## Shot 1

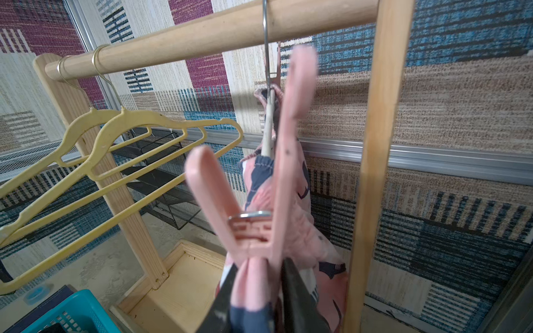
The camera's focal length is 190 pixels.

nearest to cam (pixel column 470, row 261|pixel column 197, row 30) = pixel column 197, row 30
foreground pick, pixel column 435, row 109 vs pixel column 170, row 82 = pixel column 435, row 109
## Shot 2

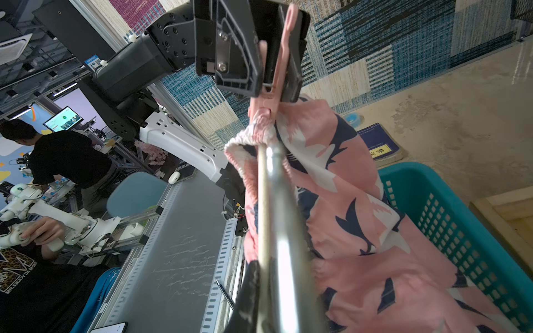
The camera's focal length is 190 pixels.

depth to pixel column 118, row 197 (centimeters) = 132
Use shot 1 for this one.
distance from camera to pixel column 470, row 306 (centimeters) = 37
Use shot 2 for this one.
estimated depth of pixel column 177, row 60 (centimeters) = 29
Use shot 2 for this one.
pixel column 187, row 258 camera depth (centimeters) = 55
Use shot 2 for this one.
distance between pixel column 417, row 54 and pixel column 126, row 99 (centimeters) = 77
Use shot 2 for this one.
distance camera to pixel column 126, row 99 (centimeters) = 36
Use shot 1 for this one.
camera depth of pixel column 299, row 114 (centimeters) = 7
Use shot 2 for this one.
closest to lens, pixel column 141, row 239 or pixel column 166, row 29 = pixel column 166, row 29
